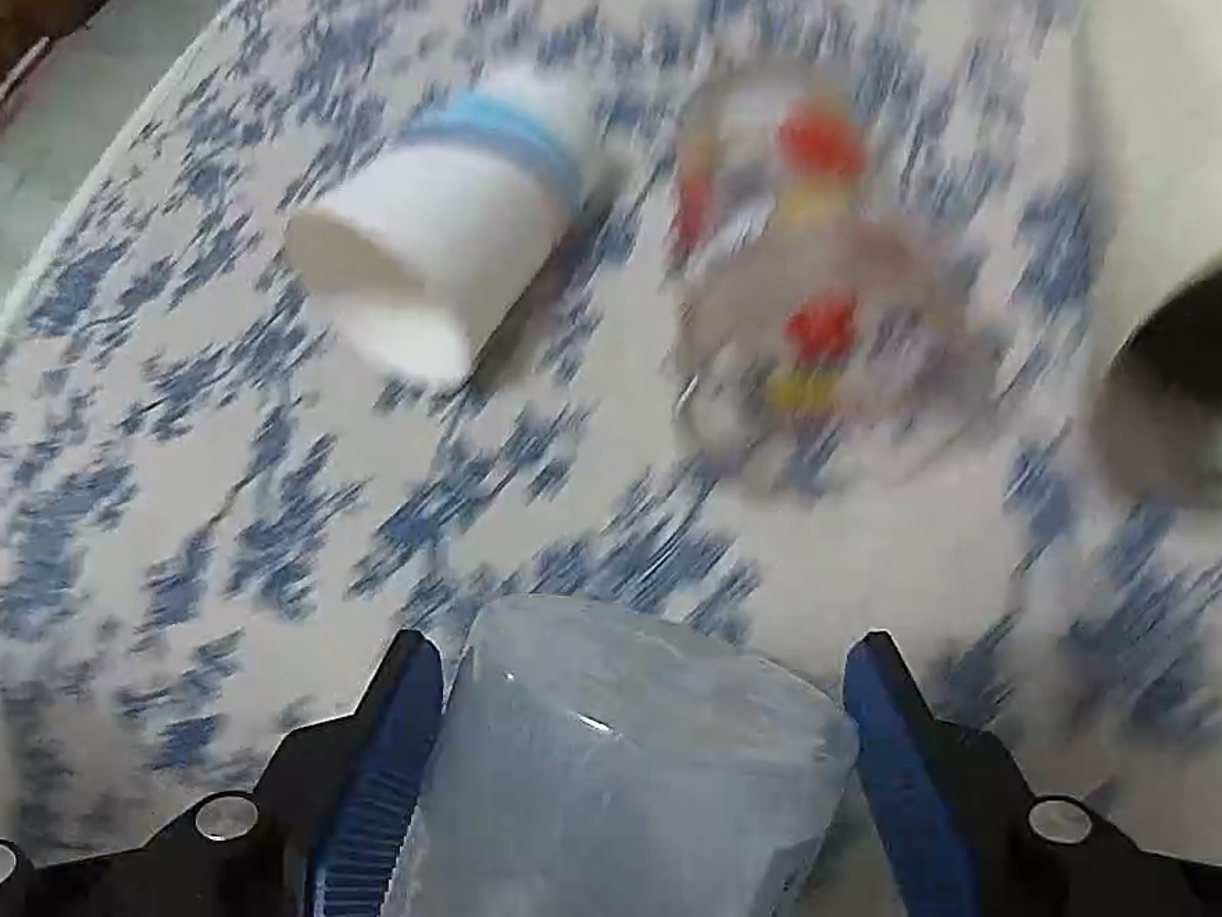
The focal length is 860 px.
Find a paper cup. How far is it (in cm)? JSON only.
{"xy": [420, 252], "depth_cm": 20.7}
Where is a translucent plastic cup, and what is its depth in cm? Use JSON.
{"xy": [635, 785], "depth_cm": 9.7}
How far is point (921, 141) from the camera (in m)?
0.251
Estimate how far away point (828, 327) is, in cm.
21.8
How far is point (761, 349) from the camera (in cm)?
22.1
